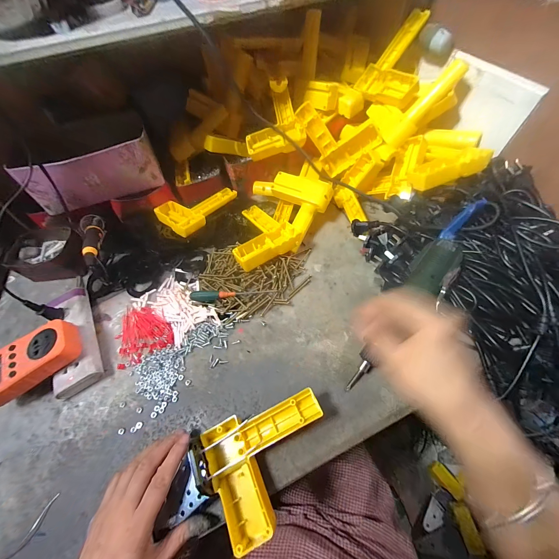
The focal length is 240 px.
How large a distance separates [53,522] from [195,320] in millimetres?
268

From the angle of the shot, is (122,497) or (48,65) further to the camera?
(48,65)

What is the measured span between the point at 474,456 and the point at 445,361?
0.089 metres

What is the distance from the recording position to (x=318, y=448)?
0.299 meters

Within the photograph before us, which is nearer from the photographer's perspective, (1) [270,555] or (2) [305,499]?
(1) [270,555]

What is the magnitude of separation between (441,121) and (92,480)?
0.792 meters

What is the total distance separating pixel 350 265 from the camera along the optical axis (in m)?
0.450

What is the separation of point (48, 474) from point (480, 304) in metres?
0.611

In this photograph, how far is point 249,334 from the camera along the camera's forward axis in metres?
0.386

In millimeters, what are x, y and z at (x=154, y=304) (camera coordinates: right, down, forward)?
(-214, 42, 420)

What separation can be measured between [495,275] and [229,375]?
398mm

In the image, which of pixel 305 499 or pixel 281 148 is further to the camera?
pixel 281 148

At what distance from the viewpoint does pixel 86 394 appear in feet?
1.159

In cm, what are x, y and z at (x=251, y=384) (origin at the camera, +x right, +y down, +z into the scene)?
(-4.0, 14.8, 34.5)

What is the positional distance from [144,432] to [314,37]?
2.356ft

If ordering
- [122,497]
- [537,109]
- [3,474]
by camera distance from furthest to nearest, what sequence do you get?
[537,109]
[3,474]
[122,497]

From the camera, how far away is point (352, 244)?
1.556 ft

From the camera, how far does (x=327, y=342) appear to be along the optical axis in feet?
1.218

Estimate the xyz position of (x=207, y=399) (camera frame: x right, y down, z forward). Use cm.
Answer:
(-9.9, 16.6, 33.8)

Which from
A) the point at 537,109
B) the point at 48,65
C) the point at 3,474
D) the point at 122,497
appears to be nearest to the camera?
the point at 122,497

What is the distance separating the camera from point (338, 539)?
352 millimetres

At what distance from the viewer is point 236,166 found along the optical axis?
516mm

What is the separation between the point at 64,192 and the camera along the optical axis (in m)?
0.401
